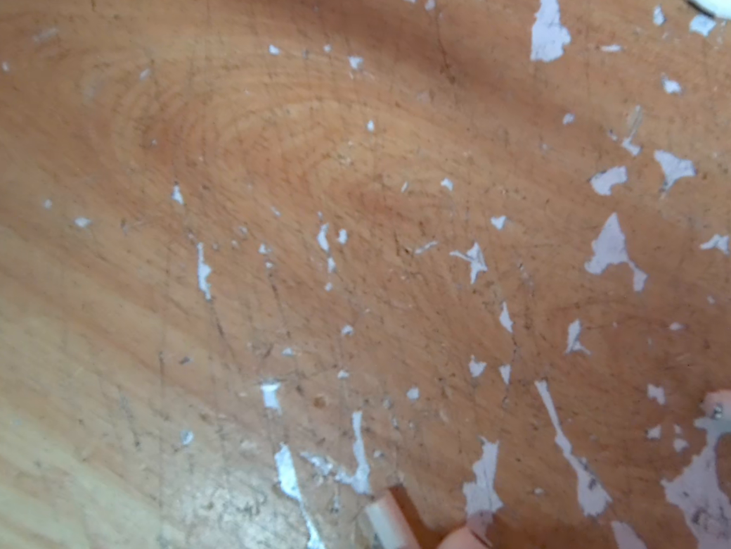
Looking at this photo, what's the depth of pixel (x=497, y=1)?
It's 0.12 m away.
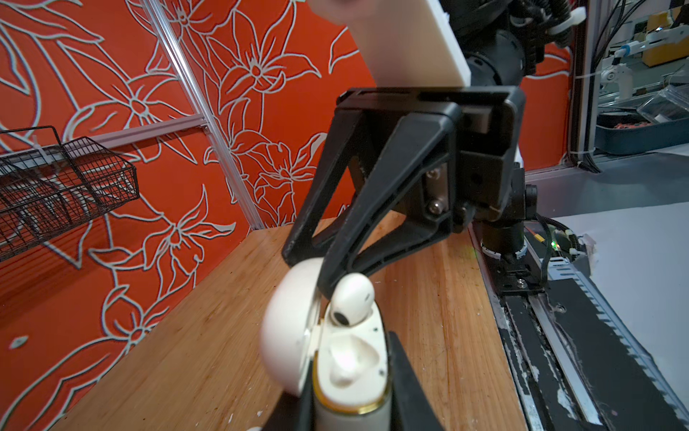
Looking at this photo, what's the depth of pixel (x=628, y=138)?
It's 0.56 m away.
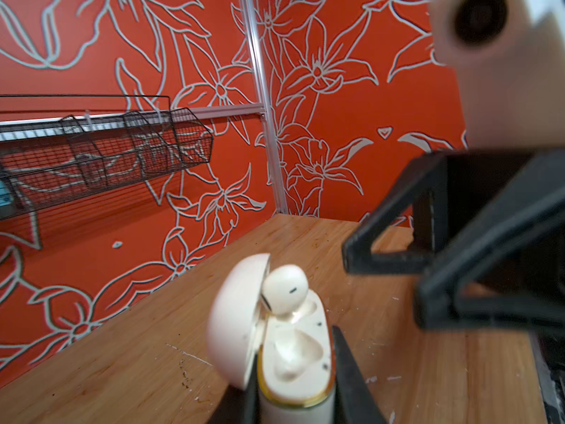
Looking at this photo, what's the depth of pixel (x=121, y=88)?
It's 0.56 m away.
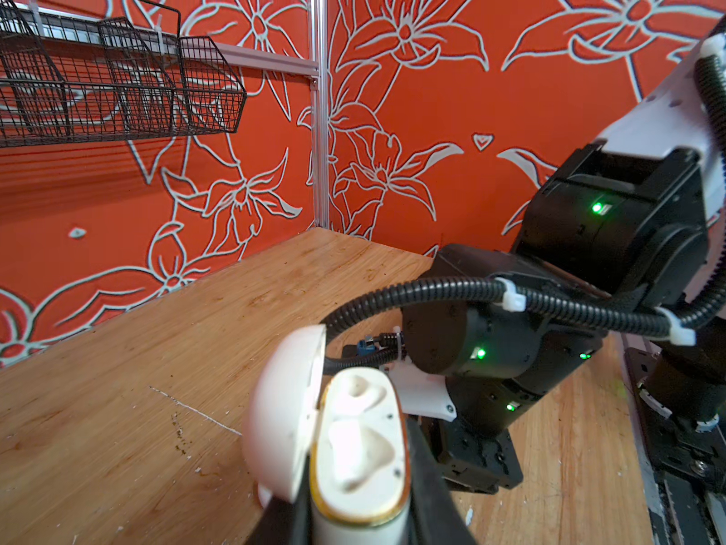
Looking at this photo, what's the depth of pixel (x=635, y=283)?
It's 0.16 m away.
